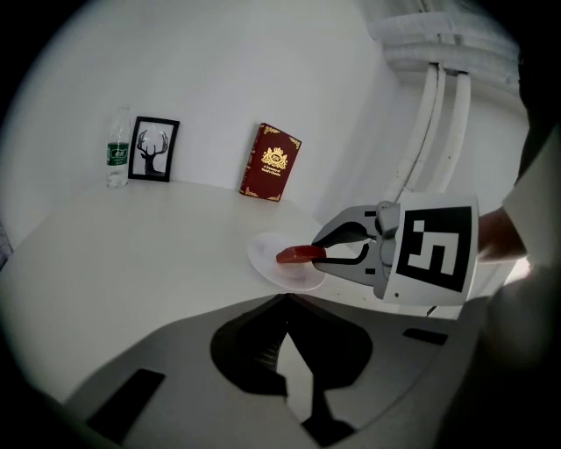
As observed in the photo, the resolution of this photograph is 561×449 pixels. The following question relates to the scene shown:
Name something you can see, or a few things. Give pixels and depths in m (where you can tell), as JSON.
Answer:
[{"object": "water bottle", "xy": [118, 150]}, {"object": "red book", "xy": [273, 162], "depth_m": 0.481}]

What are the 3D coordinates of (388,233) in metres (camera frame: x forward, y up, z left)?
(0.101, -0.007, -0.097)

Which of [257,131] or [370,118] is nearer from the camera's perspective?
[257,131]

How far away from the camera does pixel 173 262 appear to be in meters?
0.15

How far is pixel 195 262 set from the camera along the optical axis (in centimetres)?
16.5

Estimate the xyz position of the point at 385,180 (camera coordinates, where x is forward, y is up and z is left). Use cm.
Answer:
(74.8, 31.4, -71.1)

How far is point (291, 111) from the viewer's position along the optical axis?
0.44 meters

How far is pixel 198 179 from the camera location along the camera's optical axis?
1.420 feet

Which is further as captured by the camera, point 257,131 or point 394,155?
point 394,155

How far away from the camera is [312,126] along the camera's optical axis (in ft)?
1.67

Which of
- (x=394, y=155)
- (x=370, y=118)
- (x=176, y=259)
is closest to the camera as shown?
(x=176, y=259)

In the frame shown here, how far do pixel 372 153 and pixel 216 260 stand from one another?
1079 millimetres

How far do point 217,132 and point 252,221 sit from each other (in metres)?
0.35

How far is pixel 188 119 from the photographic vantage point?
0.31 meters

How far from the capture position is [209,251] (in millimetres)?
194

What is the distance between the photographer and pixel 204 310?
4.56 inches

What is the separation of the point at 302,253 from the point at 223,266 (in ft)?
0.38

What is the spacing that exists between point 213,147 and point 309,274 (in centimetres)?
49.9
